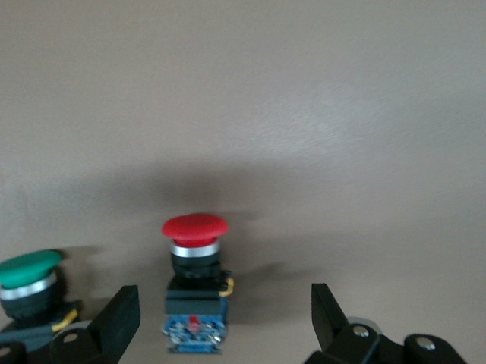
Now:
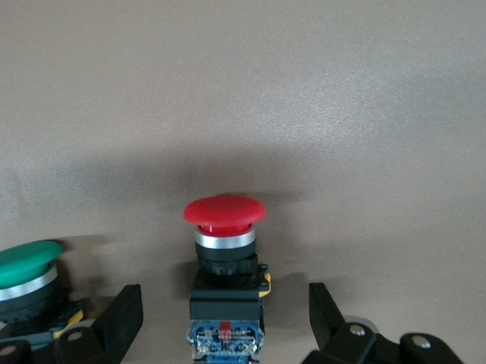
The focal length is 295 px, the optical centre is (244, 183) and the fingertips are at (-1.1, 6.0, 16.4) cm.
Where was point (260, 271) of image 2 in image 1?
[223, 275]
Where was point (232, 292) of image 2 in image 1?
[199, 292]
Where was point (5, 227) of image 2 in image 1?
[13, 239]
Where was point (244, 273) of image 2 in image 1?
[209, 277]
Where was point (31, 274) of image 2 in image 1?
[35, 278]
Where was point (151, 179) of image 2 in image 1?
[137, 199]
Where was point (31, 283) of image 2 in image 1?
[35, 285]
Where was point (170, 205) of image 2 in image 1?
[152, 221]
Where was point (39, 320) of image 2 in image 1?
[41, 316]
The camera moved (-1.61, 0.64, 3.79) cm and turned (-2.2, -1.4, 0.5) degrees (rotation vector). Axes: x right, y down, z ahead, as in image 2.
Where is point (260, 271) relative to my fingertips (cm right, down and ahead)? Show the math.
Match in image 1: (223, 275)
Lens distortion: small
Without the rotation = (223, 275) rotated by (2.2, 1.4, -0.5) degrees = (231, 263)
Disparity in x = 231 − 260 = -29 px
Pixels from centre = 231 − 244 = -13 px
Depth = (focal length × move right − pixels from centre × move ahead) / disparity = (295 × (-1.61) − (-13) × 3.79) / (-29) = (-474.95 − (-49.27)) / (-29) = -425.68 / (-29) = 14.7 cm
Right of the camera = (x − centre x) × depth / focal length = (260 − 244) × 14.7 / 295 = 0.8 cm
Down from the camera = (y − centre y) × depth / focal length = (271 − 183) × 14.7 / 295 = 4.4 cm
Offset = (right, down, depth) − fingertips = (0.8, 4.4, 14.7) − (-1.1, 6.0, 16.4) = (1.9, -1.6, -1.7) cm
Between the fingers? maybe
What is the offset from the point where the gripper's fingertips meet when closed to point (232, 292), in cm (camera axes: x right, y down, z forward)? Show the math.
Match in image 1: (199, 292)
Lens distortion: small
Without the rotation = (199, 292) rotated by (2.2, 1.4, -0.5) degrees = (208, 279)
Disparity in x = 208 − 232 = -24 px
Pixels from centre = 208 − 244 = -36 px
Depth = (focal length × move right − pixels from centre × move ahead) / disparity = (295 × (-1.61) − (-36) × 3.79) / (-24) = (-474.95 − (-136.44)) / (-24) = -338.51 / (-24) = 14.1 cm
Right of the camera = (x − centre x) × depth / focal length = (232 − 244) × 14.1 / 295 = -0.6 cm
Down from the camera = (y − centre y) × depth / focal length = (292 − 183) × 14.1 / 295 = 5.2 cm
Offset = (right, down, depth) − fingertips = (-0.6, 5.2, 14.1) − (-1.1, 6.0, 16.4) = (0.5, -0.8, -2.3) cm
Between the fingers? yes
